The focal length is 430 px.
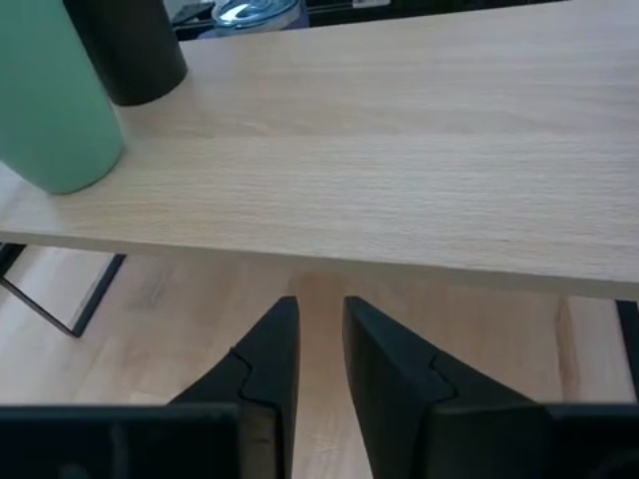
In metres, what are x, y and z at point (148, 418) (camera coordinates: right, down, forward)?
(-0.014, 0.014, 0.033)

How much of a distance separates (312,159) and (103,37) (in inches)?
5.93

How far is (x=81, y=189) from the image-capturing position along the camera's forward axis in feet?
0.764

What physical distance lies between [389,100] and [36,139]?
0.594 feet

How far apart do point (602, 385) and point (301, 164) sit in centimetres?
22.0

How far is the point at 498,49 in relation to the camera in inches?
9.58

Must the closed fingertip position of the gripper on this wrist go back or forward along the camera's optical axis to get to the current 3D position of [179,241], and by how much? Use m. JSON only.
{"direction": "forward", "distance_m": 0.086}

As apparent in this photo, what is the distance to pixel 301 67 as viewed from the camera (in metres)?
0.270

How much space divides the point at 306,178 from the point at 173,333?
199 millimetres

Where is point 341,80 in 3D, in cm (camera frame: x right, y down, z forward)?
(1.2, -9.2, 25.2)

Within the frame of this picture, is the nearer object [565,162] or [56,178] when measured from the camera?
[565,162]

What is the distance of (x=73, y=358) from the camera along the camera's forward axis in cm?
33.4

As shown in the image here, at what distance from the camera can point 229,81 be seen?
275mm

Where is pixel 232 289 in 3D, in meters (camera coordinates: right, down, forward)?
(-0.073, 0.041, 0.353)

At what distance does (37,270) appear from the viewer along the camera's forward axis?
40.4 cm

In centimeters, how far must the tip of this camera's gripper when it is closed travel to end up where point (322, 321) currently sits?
21.6

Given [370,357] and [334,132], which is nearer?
[370,357]

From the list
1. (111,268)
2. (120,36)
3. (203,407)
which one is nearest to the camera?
(203,407)

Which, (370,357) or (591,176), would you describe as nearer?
(370,357)

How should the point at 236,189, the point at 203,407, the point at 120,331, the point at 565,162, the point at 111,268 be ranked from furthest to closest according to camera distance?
1. the point at 111,268
2. the point at 120,331
3. the point at 236,189
4. the point at 565,162
5. the point at 203,407

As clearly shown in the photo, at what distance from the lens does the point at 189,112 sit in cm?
26.1

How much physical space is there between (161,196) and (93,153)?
0.049 m

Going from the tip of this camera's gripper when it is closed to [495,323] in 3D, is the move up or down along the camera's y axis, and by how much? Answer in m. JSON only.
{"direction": "down", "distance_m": 0.037}

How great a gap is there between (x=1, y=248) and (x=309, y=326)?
333 millimetres

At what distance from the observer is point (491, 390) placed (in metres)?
0.063

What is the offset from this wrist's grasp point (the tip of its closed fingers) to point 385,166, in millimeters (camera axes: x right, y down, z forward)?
(29, -53, 92)

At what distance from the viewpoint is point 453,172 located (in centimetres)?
19.2
